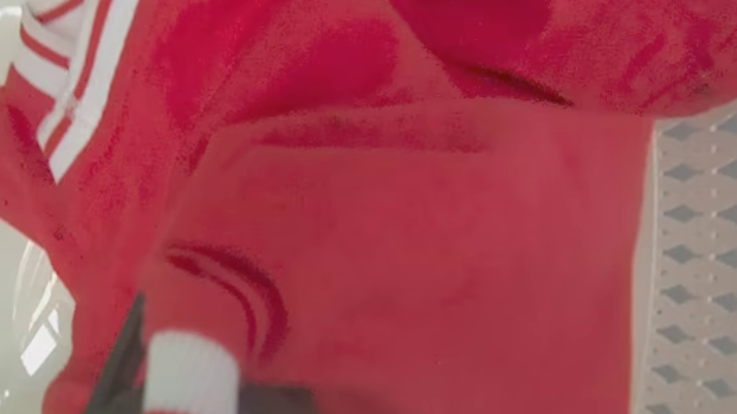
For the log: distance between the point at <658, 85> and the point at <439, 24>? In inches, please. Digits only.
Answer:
2.3
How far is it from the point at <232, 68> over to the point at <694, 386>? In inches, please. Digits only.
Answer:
7.0
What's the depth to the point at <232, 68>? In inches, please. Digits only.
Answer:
6.1
